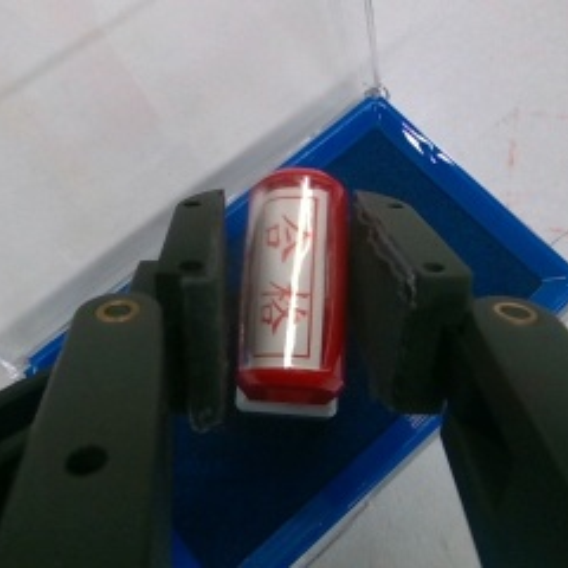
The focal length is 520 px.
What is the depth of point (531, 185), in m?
0.17
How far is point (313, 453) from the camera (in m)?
0.13
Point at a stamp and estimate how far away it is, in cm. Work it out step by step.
Location: (289, 289)
Opposite edges: (288, 413), (299, 168)
Apparent size = sqrt((299 - 288)^2 + (413 - 168)^2) = 245 px
Real size ≈ 4.9 cm
Depth = focal length * real size / apparent size = 520 * 4.9 / 245 = 10.4 cm
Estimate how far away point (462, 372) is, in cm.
7.4
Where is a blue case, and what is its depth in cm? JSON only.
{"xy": [510, 259], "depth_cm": 14.2}
